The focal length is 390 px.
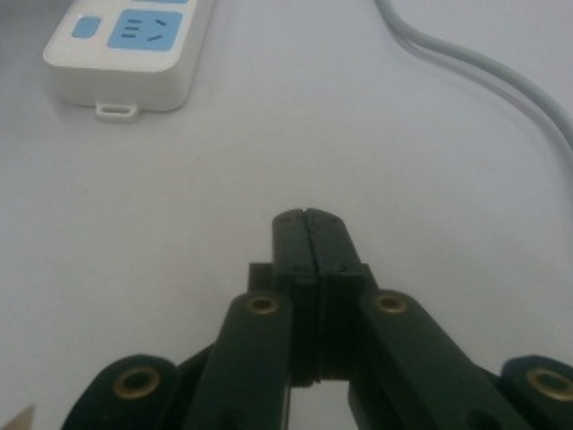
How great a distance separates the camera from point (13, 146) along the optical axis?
195mm

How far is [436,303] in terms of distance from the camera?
6.58 inches

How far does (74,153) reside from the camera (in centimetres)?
19.5

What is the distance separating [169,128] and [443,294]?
15.8 centimetres

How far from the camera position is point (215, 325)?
15.6 centimetres

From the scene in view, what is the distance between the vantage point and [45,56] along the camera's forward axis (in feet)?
0.624

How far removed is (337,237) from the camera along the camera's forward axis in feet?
0.319

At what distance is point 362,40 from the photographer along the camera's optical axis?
255 mm

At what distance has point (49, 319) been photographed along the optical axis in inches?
6.02

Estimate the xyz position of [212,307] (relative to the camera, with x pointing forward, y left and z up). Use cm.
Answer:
(16.0, 3.1, -3.8)

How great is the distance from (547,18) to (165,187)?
0.282 m

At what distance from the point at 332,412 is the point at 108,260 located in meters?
0.111

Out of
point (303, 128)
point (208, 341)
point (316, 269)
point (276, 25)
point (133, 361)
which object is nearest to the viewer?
point (133, 361)

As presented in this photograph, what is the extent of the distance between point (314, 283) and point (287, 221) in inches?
1.48

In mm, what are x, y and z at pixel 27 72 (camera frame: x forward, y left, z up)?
(223, 154, 85)

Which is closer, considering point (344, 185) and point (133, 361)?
point (133, 361)

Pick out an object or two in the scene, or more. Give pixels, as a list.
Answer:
- grey cable (525, 86)

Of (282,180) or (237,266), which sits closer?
(237,266)
